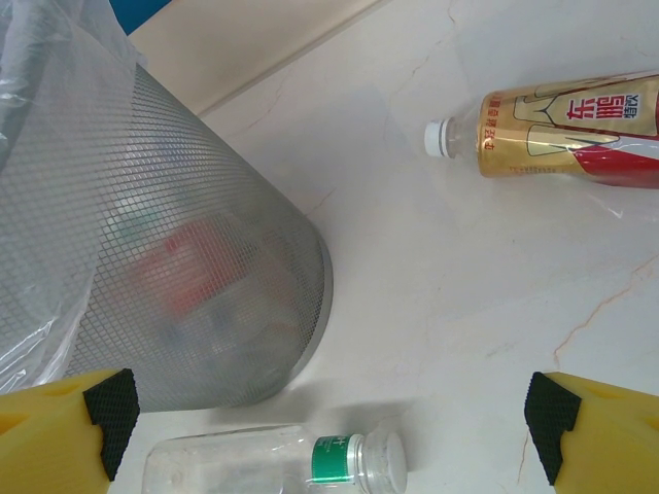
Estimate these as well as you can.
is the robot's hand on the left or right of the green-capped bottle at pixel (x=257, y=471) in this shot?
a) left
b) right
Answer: b) right
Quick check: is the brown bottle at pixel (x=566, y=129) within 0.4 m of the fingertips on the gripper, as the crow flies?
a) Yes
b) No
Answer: a) Yes
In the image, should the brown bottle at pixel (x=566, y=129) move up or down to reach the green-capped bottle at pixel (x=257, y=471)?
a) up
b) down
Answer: b) down
